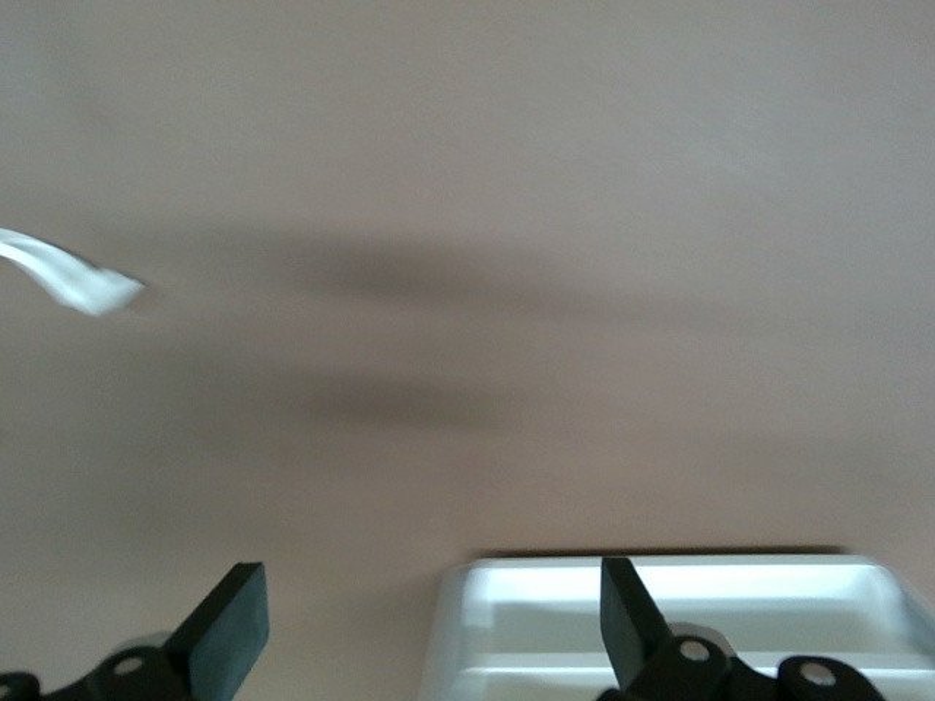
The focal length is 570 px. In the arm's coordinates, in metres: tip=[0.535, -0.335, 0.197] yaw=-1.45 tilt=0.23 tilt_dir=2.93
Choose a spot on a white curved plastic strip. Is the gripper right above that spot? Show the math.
White curved plastic strip: at (79, 285)
Spot straight below the gripper: (479, 358)
Gap right in the picture ≈ -0.248 m
Gap up in the picture ≈ 0.049 m
Picture right, in the arm's axes = (cos(yaw), sin(yaw)) = (cos(-1.45), sin(-1.45)) = (0.121, -0.993)
Picture up, in the arm's axes = (-sin(yaw), cos(yaw)) = (0.993, 0.121)
Move = gap right * picture right + gap up * picture up = -0.248 * (0.121, -0.993) + 0.049 * (0.993, 0.121) = (0.019, 0.252) m
New position = tip + move = (0.535, -0.335) + (0.019, 0.252) = (0.554, -0.083) m
Length of the move = sqrt(0.019^2 + 0.252^2) = 0.253 m
Lined up (within 0.02 m)? 0.253 >= 0.02, so no
